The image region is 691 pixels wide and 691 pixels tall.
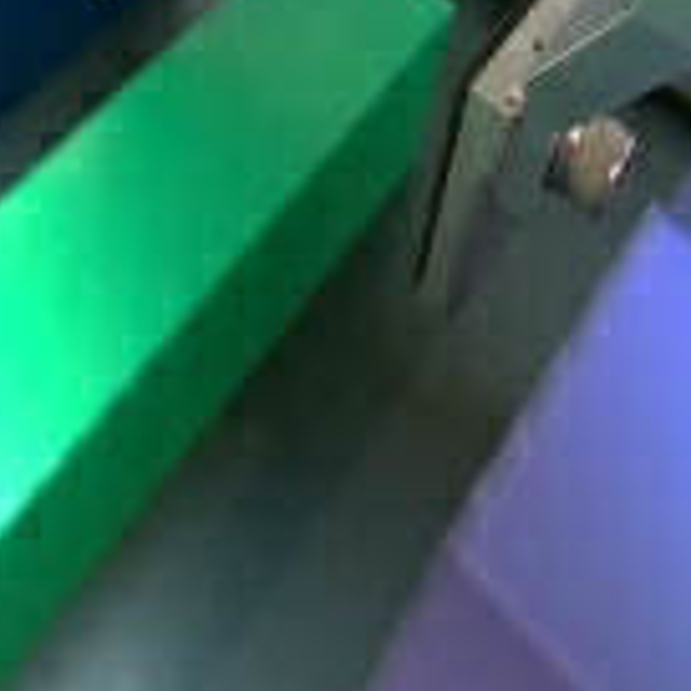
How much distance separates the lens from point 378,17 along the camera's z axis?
17.1 centimetres

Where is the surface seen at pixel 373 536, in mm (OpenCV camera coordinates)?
(5, 28, 161)

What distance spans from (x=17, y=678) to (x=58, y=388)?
0.145 feet

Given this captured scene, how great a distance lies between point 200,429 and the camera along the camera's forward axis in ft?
0.530

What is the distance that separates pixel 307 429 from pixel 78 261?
5.7 centimetres

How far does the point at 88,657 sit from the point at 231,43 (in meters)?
0.094

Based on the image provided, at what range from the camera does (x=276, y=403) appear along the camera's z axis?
16.9 centimetres

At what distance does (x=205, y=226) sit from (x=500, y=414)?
0.074 metres

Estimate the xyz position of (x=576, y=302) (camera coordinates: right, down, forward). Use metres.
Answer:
(0.053, -0.008, 0.194)

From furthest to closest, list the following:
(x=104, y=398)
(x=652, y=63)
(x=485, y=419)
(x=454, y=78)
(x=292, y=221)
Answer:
(x=454, y=78) > (x=485, y=419) > (x=292, y=221) > (x=104, y=398) > (x=652, y=63)

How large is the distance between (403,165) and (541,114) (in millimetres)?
89

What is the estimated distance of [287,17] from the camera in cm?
16.7

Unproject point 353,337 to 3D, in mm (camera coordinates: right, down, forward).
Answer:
(1, -1, 180)

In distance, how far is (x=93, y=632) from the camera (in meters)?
0.144

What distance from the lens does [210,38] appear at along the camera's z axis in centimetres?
16.0

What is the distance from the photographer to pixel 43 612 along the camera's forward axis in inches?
5.41

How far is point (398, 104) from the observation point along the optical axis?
0.568 ft

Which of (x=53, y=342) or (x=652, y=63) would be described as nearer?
(x=652, y=63)

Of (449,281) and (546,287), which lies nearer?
(449,281)

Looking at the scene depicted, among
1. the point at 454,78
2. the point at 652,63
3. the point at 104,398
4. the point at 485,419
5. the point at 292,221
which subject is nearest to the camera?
the point at 652,63

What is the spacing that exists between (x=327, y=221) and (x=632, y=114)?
10.2 cm

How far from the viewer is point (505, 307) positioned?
19.0 centimetres
